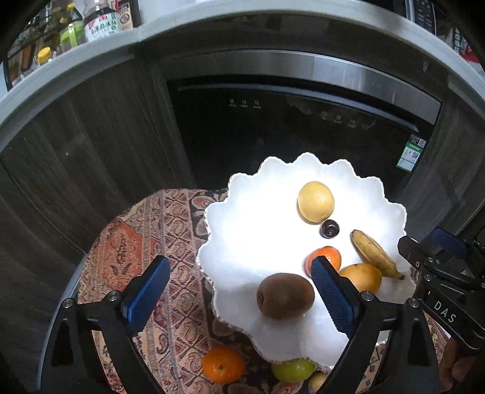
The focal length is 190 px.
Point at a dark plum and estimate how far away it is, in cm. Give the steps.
Position in the image: (330, 228)
Edge pixels: (325, 238), (334, 220)
Apparent size = √((334 - 325)² + (238 - 220)²) = 20 px
Physical size ≈ 2.7 cm
Distance = focal length × physical size / apparent size = 190 × 2.7 / 20 = 25.6 cm
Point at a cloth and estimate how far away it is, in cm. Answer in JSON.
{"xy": [136, 258], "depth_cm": 26.2}
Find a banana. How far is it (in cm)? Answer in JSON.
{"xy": [374, 254], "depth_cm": 19.2}
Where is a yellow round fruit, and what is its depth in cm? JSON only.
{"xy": [316, 201], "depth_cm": 23.9}
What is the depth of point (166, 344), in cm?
18.0
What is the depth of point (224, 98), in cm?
35.0
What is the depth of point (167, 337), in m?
0.19
